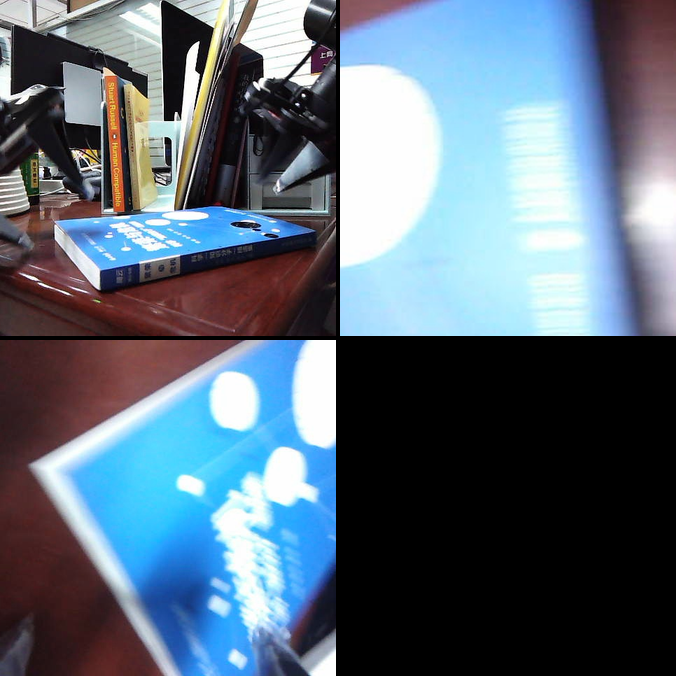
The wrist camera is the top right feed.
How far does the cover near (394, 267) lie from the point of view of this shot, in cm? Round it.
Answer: 17 cm
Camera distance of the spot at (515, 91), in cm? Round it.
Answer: 16 cm
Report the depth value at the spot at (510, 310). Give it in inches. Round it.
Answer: 6 in
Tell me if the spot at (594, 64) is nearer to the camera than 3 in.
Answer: no
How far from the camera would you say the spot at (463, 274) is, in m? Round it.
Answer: 0.16 m
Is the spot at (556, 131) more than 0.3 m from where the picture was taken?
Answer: no
